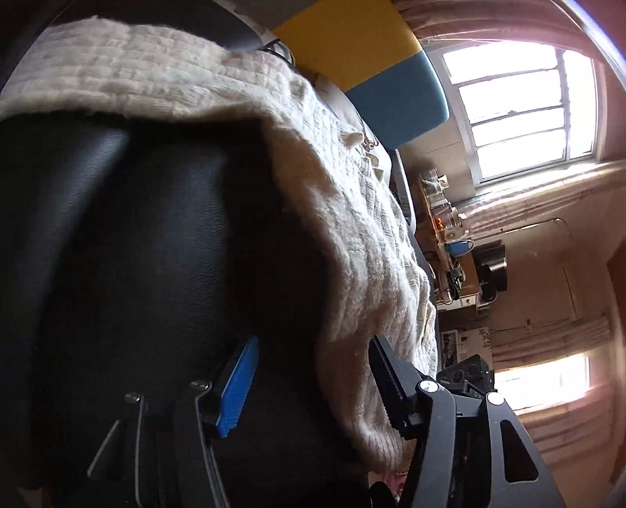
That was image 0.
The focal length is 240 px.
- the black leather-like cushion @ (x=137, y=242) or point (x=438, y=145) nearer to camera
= black leather-like cushion @ (x=137, y=242)
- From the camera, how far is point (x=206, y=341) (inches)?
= 5
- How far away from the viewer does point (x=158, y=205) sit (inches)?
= 4
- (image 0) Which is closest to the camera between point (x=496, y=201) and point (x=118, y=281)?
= point (x=118, y=281)
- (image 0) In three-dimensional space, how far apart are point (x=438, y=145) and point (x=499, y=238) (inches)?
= 50
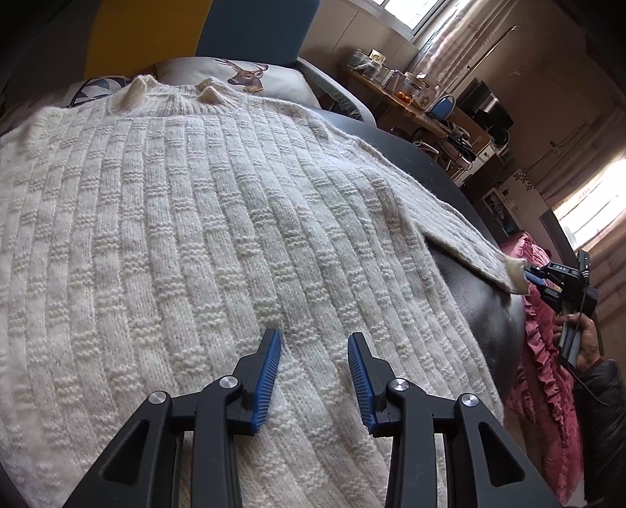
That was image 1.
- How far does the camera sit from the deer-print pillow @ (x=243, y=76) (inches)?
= 19
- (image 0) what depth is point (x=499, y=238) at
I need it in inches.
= 70
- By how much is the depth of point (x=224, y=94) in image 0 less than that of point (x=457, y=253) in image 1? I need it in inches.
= 6
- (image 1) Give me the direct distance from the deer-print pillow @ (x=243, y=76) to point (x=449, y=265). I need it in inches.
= 27
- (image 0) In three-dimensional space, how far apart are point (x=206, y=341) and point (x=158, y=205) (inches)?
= 3
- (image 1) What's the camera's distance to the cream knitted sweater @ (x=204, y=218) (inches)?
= 6
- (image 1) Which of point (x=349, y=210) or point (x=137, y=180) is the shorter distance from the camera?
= point (x=137, y=180)
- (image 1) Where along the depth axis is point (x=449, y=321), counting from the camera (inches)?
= 8
